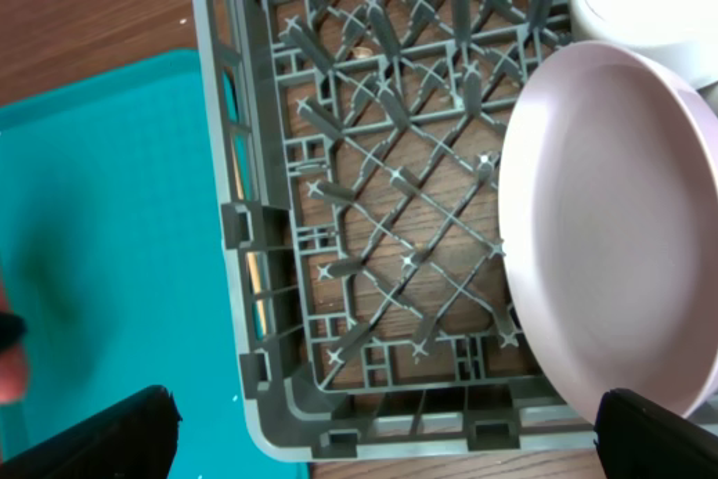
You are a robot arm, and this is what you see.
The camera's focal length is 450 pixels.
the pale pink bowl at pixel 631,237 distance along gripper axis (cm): 12.7
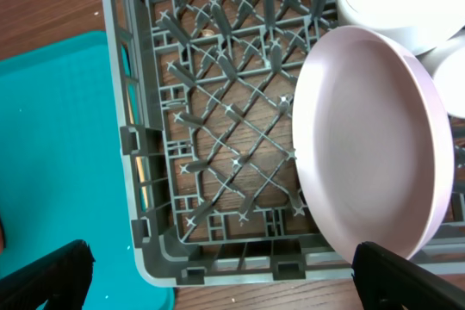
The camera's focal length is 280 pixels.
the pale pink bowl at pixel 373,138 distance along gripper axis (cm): 13.1
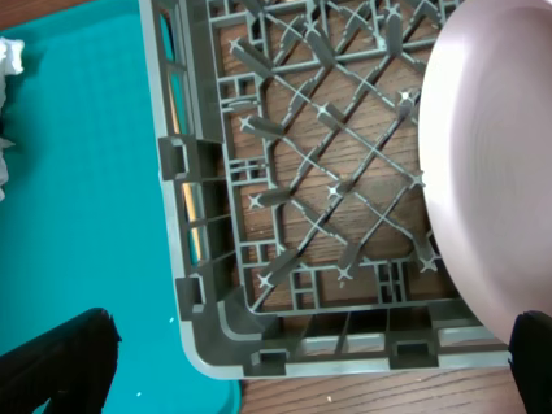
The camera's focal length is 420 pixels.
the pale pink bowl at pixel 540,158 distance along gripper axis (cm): 13.0
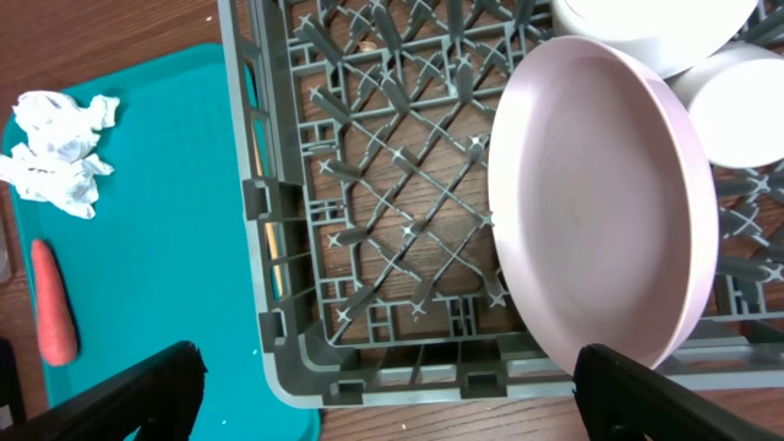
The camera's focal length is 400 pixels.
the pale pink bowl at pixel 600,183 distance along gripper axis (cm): 13.3
